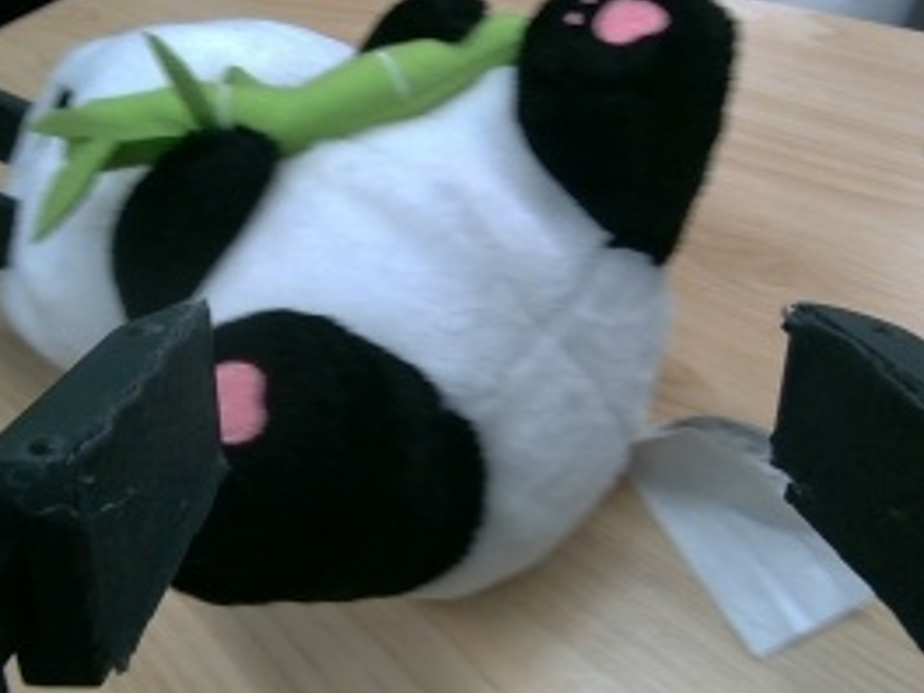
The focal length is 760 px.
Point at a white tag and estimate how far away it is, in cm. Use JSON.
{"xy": [747, 554], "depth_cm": 20.2}
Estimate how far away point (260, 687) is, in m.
0.194
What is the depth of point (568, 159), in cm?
16.2
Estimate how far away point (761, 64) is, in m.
0.362
